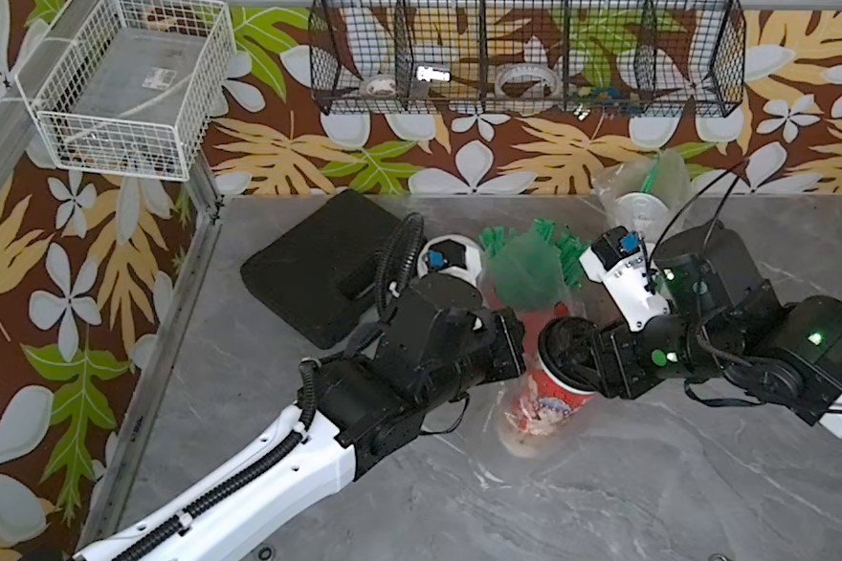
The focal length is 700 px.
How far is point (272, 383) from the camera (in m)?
1.00
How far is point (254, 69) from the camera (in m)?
1.06
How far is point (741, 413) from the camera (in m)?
0.97
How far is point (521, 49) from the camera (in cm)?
100.4
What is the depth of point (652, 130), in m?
1.16
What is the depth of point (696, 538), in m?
0.87
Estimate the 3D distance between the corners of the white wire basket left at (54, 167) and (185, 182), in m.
0.15
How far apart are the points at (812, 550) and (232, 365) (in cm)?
81.9
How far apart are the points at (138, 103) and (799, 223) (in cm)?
102.0
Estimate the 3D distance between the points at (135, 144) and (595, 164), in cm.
70.7
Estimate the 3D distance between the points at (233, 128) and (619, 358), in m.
0.83
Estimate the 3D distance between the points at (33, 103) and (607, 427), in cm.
78.3
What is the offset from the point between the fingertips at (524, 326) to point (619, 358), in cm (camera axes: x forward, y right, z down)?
-16.0, 7.9, 1.6
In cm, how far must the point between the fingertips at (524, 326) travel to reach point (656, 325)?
19.3
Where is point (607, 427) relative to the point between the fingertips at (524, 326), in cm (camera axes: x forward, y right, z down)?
18.7, 11.7, 15.4
